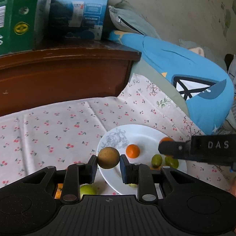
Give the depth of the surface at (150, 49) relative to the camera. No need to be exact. approximately 0.36 metres
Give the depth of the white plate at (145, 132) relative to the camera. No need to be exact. approximately 0.35 metres
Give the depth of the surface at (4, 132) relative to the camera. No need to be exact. approximately 0.25 metres
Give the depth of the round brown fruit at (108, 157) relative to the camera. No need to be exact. approximately 0.14 metres
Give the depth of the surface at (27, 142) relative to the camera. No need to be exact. approximately 0.25 metres
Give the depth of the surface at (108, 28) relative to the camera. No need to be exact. approximately 0.51 metres
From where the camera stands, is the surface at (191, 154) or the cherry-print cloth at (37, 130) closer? the surface at (191, 154)
